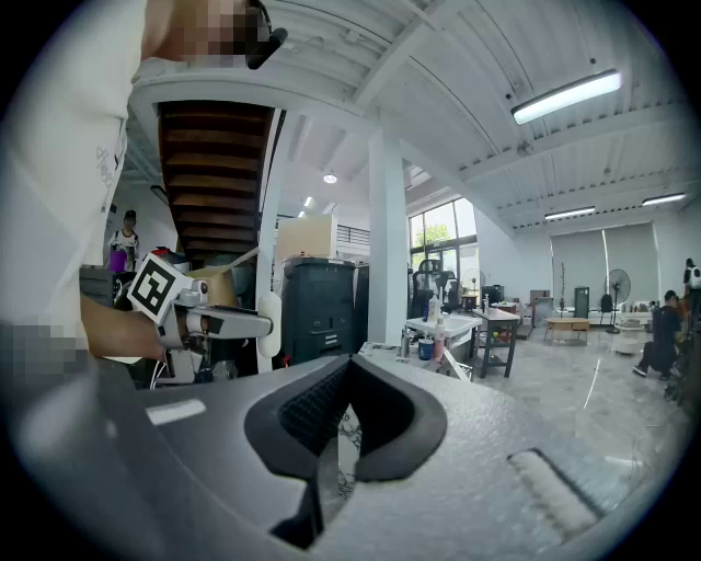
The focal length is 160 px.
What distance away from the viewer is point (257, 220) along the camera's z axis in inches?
82.31

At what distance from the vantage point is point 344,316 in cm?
130.2

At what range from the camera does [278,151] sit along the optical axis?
1.024 metres

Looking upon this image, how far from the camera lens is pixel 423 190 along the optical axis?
19.115 ft

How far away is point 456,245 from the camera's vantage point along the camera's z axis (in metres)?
5.371

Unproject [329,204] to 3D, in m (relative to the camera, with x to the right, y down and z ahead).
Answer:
(-0.832, -2.920, 6.280)

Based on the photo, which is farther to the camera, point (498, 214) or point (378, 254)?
point (498, 214)

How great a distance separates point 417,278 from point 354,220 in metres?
5.694

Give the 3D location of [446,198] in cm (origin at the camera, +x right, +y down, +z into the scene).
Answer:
(369.1, -301.6, 550.0)

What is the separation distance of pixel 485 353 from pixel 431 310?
1024 mm

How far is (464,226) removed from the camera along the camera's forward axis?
5.087 metres

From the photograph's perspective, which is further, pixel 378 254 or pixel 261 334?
pixel 378 254

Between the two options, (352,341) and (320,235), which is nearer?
(352,341)

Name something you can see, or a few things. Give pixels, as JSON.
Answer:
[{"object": "marbled washstand", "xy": [448, 327]}]

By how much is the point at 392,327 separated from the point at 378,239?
26.39 inches

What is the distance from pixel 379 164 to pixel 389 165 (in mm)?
92

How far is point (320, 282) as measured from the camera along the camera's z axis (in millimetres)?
1187

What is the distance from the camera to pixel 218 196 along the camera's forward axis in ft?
5.582
